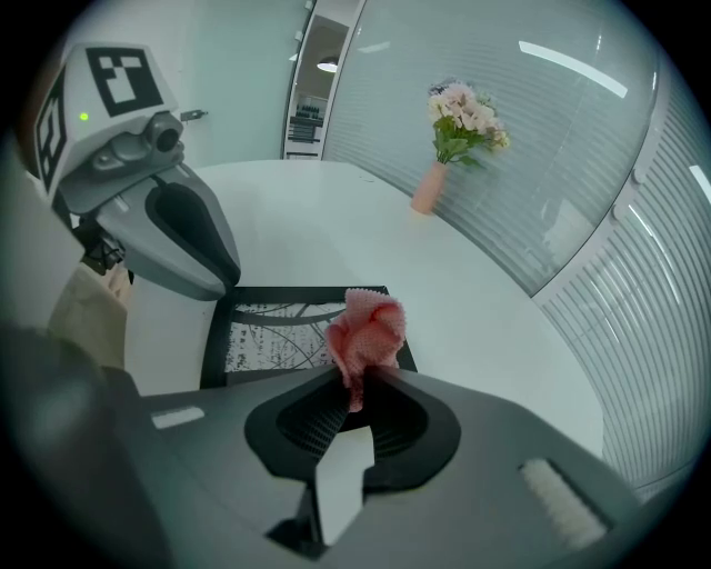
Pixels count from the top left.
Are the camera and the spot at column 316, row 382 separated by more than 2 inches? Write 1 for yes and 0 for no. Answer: 1
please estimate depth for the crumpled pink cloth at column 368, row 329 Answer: 4.2 inches.
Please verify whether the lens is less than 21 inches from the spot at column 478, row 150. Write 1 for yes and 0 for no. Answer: 1
